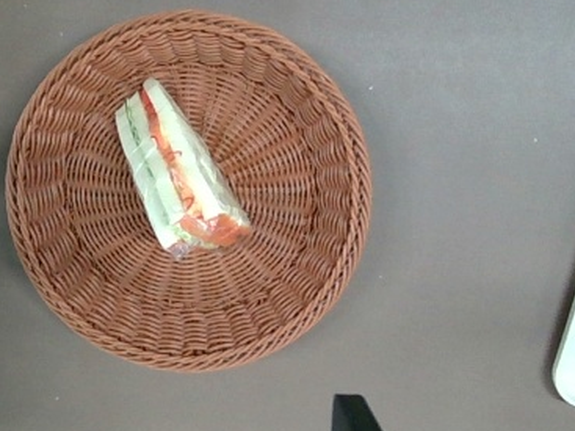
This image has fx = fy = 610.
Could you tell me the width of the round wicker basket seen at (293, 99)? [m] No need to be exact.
0.29 meters
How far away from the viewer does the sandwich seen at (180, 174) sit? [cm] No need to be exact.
43 centimeters
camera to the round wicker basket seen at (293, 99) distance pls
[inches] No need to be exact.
19 inches
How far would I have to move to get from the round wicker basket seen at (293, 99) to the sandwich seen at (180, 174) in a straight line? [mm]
127 millimeters
